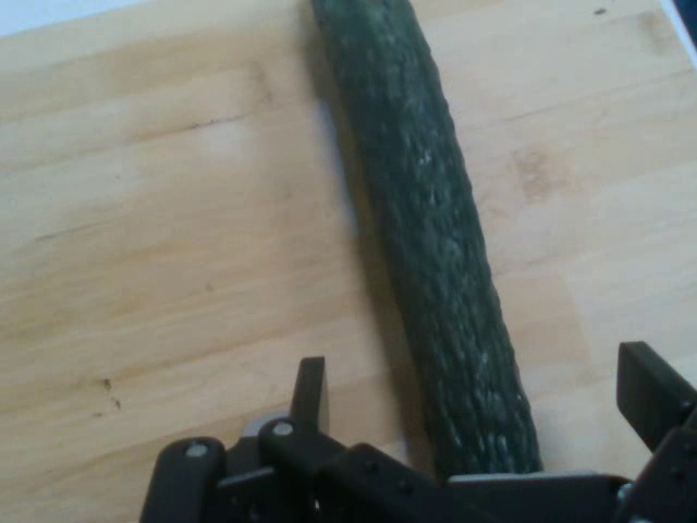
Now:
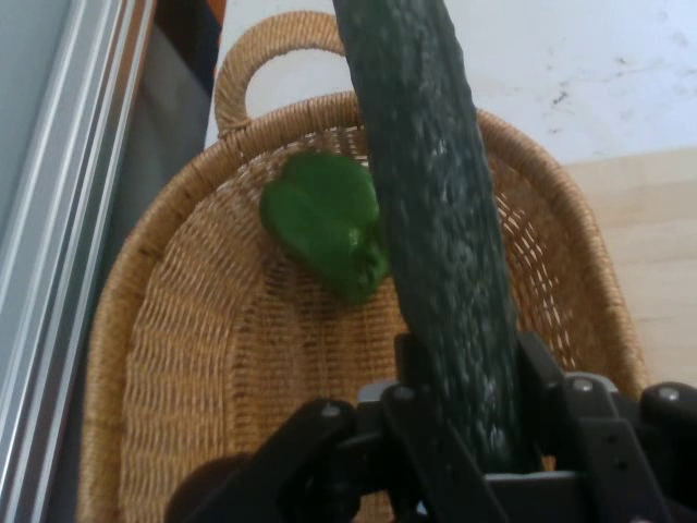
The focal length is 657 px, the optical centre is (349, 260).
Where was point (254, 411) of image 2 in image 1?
out of view
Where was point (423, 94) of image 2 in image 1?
moved
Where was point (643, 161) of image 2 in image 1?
[50, 36]
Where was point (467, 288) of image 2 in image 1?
moved
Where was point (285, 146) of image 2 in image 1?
out of view
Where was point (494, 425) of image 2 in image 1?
moved
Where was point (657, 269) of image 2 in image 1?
[55, 173]
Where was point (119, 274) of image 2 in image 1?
out of view
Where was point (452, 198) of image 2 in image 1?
moved
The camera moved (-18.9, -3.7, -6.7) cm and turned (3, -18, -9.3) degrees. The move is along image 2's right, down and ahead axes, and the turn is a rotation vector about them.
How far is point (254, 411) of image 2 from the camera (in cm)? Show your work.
In image 1: out of view, so can't triangulate
Estimated depth: about 38.1 cm
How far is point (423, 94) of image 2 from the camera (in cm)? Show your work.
In image 1: it moved, so can't triangulate
Estimated depth: about 15.2 cm
